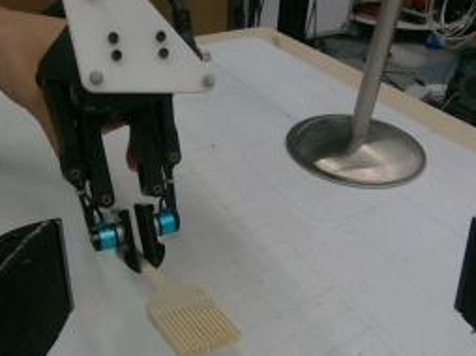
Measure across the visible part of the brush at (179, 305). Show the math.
True size ≈ 3.1 cm
Edges: (155, 326), (200, 288)
Size in pixels = √((200 - 155)² + (326 - 288)²) = 59 px
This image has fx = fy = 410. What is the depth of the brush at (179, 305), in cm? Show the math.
Distance = focal length × true size / size in pixels = 410 × 3.1 / 59 = 21.5 cm
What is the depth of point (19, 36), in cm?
22.6
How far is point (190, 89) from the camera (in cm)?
20.0
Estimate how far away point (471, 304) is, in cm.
8.5
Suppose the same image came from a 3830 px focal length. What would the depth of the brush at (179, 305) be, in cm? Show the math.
Distance = focal length × true size / size in pixels = 3830 × 3.1 / 59 = 201.2 cm
